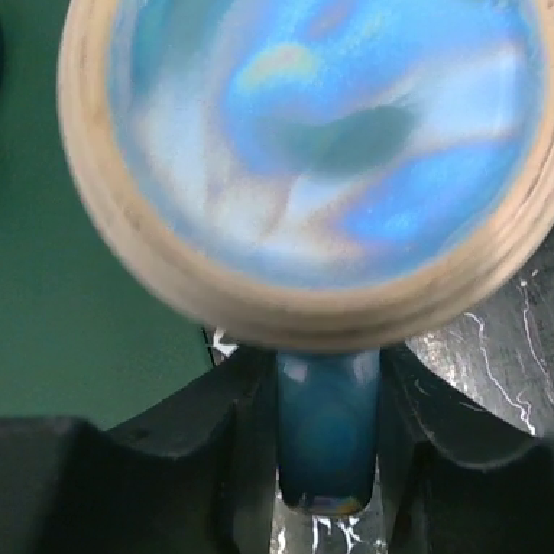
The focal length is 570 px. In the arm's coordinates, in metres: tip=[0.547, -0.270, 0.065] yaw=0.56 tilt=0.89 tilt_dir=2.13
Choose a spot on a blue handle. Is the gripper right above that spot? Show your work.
Blue handle: at (329, 420)
Spot straight below the gripper: (330, 338)
Offset right in the image ≈ 0.000 m
Offset up in the image ≈ -0.011 m
Image right, in the arm's axes = (cos(yaw), sin(yaw)) = (cos(0.56), sin(0.56)) = (0.847, 0.531)
Image up, in the arm's axes = (-sin(yaw), cos(yaw)) = (-0.531, 0.847)
Move = offset right * image right + offset up * image up = 0.000 * (0.847, 0.531) + (-0.011) * (-0.531, 0.847) = (0.006, -0.009) m
Target = tip + move = (0.547, -0.270) + (0.006, -0.009) = (0.553, -0.279) m
Distance to move = sqrt(0.006^2 + (-0.009)^2) = 0.011 m
Lined up (within 0.02 m)? 0.011 < 0.02, so yes
